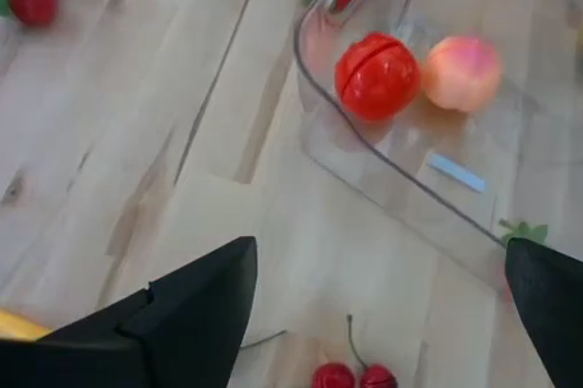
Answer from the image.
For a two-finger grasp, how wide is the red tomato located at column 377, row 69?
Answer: 2.0 inches wide.
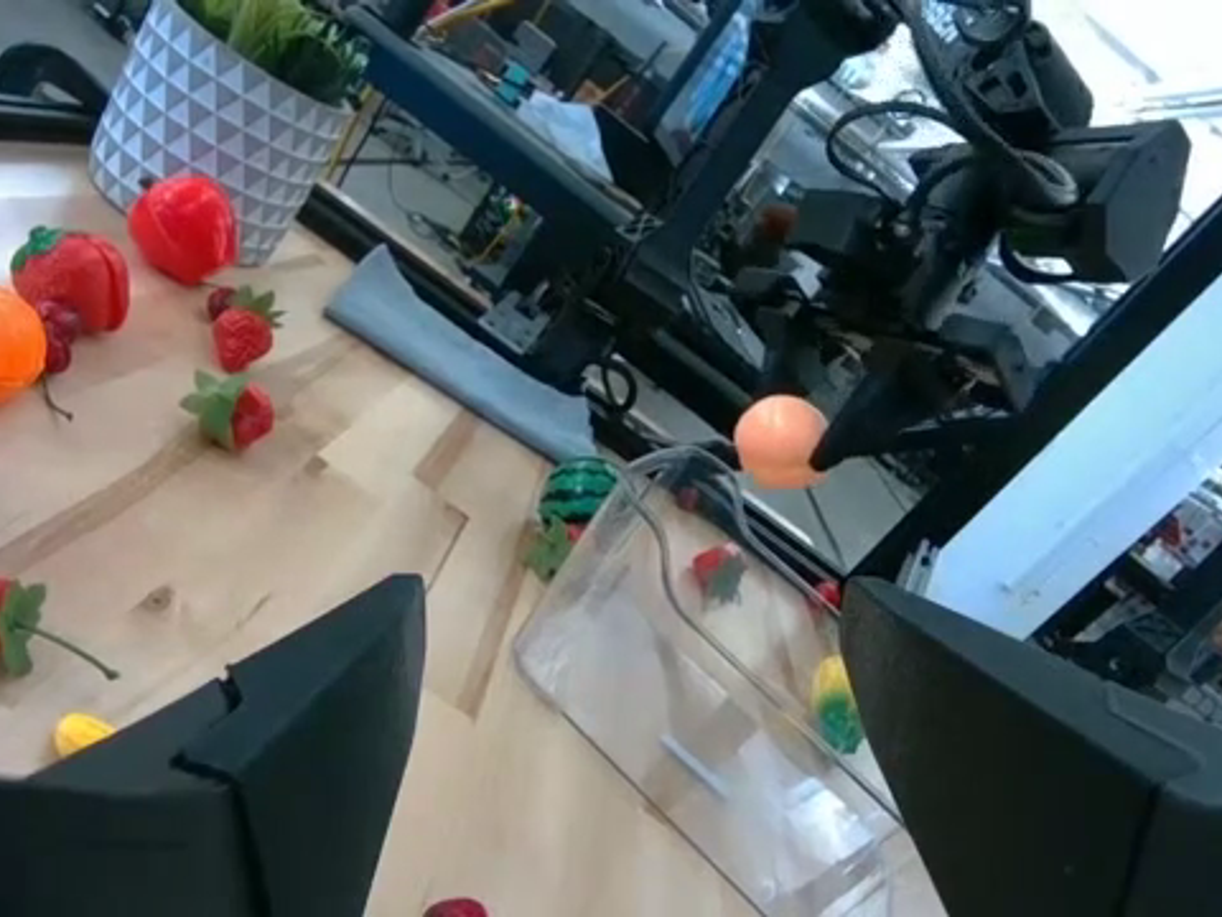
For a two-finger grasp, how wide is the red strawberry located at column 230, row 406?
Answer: 1.2 inches wide.
